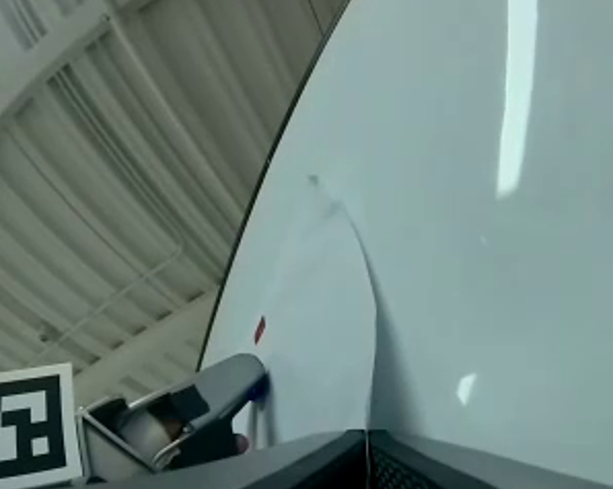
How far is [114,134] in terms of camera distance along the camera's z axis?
1.340 m

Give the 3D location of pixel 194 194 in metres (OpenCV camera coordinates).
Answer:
(-0.574, -0.260, 1.592)

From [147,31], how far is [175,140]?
49.4 cm

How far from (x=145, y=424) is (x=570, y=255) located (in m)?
0.209

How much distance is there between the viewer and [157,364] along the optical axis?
2.133m

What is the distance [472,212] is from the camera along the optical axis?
10.2 centimetres

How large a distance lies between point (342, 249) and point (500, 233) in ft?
0.288

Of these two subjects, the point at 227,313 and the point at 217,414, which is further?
the point at 227,313

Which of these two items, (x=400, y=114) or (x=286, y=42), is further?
(x=286, y=42)

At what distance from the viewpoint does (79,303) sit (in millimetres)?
1768

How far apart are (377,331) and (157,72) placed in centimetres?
154.2

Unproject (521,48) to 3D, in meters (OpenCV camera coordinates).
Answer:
(0.080, -0.081, 0.095)

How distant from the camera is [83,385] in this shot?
2.012 meters

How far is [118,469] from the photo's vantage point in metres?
0.126

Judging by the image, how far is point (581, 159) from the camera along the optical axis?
6.9cm

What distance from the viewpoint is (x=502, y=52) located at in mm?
103

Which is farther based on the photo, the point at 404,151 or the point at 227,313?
the point at 227,313
